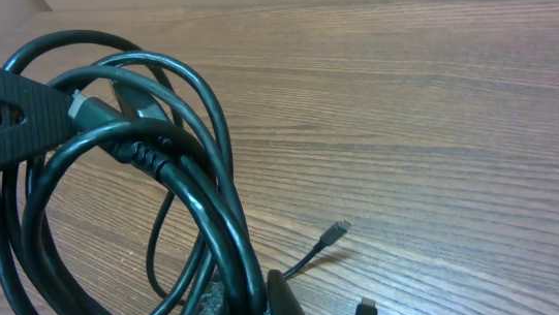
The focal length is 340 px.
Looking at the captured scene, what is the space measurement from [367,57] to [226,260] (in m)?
0.412

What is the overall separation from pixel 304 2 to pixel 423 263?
0.450 m

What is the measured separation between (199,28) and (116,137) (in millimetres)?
549

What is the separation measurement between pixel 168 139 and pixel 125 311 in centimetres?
27.5

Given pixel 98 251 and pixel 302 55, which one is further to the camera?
pixel 302 55

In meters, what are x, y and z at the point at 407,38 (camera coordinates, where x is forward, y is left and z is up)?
(0.447, -0.166, 0.155)

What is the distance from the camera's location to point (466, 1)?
467mm

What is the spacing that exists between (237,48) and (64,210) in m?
0.335

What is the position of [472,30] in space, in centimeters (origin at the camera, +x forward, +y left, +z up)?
(43.0, -24.0, 15.8)

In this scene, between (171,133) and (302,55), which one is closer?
(171,133)

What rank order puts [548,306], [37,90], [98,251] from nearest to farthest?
[37,90] < [548,306] < [98,251]

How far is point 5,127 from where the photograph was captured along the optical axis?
93 mm

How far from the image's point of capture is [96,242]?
35.9 centimetres

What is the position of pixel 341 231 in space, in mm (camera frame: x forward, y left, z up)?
(305, -55, -67)

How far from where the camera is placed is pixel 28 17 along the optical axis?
836mm

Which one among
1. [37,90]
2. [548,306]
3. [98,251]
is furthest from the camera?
[98,251]

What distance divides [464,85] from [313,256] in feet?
0.835

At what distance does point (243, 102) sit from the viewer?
44.3 cm

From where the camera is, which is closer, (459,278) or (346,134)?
(459,278)

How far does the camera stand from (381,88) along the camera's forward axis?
40.5 centimetres

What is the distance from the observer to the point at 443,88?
1.259 feet

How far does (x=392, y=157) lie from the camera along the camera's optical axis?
1.128 ft

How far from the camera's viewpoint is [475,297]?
255 millimetres
